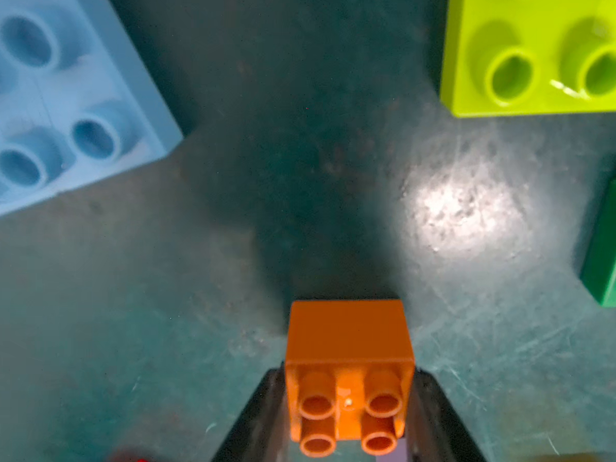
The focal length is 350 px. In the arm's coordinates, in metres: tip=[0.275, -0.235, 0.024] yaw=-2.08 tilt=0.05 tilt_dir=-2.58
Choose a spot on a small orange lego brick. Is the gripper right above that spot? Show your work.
Small orange lego brick: at (349, 350)
Where the gripper would land: (351, 392)
Gap right in the picture ≈ 0.000 m
Gap up in the picture ≈ 0.020 m
Picture right, in the arm's axes = (cos(yaw), sin(yaw)) = (cos(-2.08), sin(-2.08)) = (-0.487, -0.873)
Picture up, in the arm's axes = (-sin(yaw), cos(yaw)) = (0.873, -0.487)
Move = gap right × picture right + gap up × picture up = 0.000 × (-0.487, -0.873) + 0.020 × (0.873, -0.487) = (0.017, -0.010) m
New position = tip + move = (0.275, -0.235) + (0.017, -0.010) = (0.292, -0.245) m
Length of the move = √(0.017² + (-0.010)²) = 0.01972 m
Lined up (within 0.02 m)? 0.01972 < 0.02, so yes
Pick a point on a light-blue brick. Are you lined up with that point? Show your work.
Light-blue brick: at (6, 105)
Where the gripper would land: (351, 392)
Gap right in the picture ≈ -0.061 m
Gap up in the picture ≈ 0.074 m
Picture right, in the arm's axes = (cos(yaw), sin(yaw)) = (cos(-2.08), sin(-2.08)) = (-0.487, -0.873)
Picture up, in the arm's axes = (-sin(yaw), cos(yaw)) = (0.873, -0.487)
Move = gap right × picture right + gap up × picture up = -0.061 × (-0.487, -0.873) + 0.074 × (0.873, -0.487) = (0.094, 0.017) m
New position = tip + move = (0.275, -0.235) + (0.094, 0.017) = (0.369, -0.218) m
Length of the move = √(0.094² + 0.017²) = 0.096 m
Lined up (within 0.02 m)? 0.096 ≥ 0.02, so no
